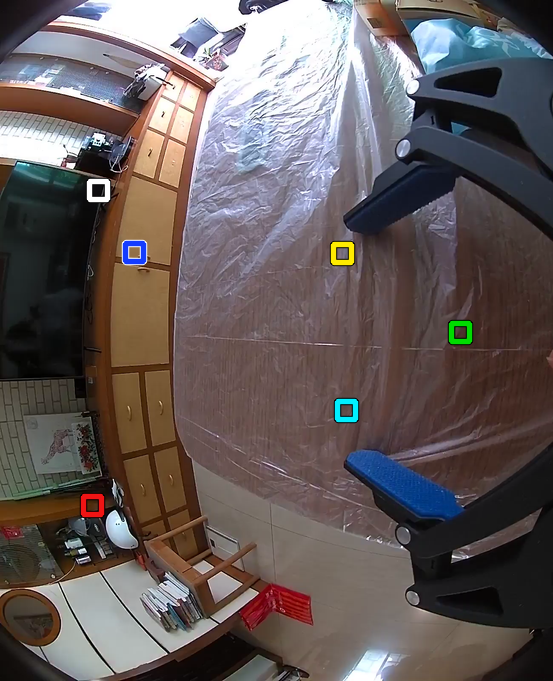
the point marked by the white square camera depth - 1118 mm.
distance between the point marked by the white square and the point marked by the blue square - 556 mm.
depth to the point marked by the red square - 1066 mm.
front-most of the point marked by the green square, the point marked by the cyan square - The point marked by the green square.
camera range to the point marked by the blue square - 1221 mm.
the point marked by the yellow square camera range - 116 mm.
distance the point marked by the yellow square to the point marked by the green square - 64 mm.
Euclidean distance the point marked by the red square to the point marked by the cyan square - 1801 mm.
